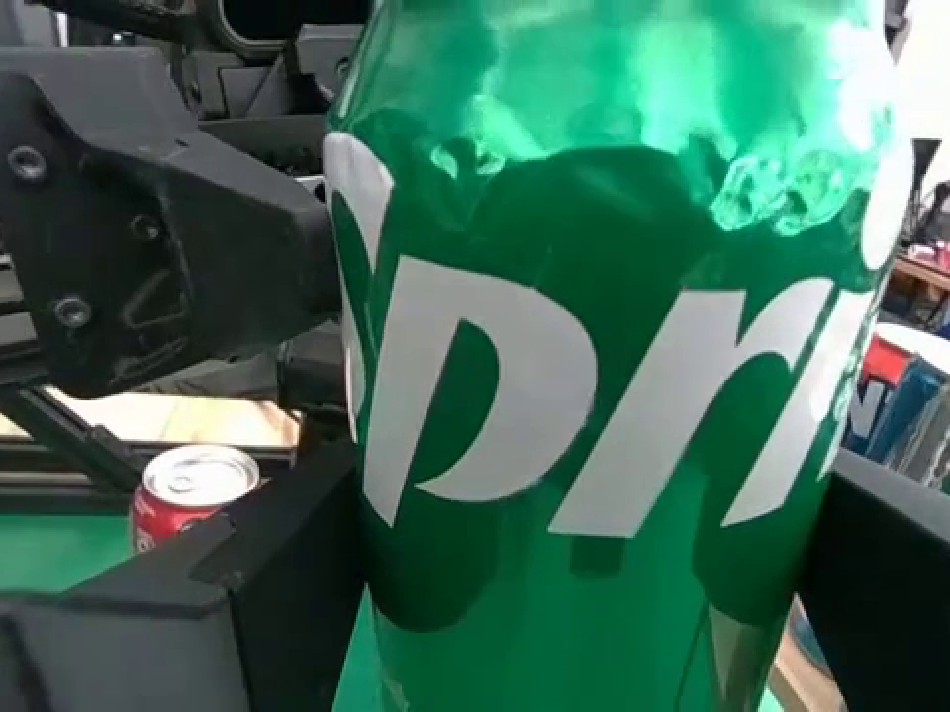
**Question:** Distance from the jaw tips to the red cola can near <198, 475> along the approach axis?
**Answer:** 19.1cm

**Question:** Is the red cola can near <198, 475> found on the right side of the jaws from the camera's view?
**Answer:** no

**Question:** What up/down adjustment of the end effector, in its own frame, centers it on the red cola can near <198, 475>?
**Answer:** down: 12.2cm

